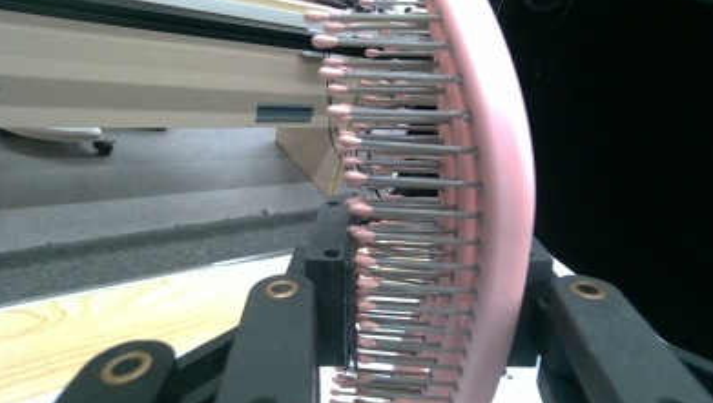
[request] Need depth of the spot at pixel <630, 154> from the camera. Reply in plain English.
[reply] It's roughly 103.8 cm from the lens.
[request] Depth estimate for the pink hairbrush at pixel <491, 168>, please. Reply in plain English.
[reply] The pink hairbrush at pixel <491, 168> sits about 6.6 cm away.
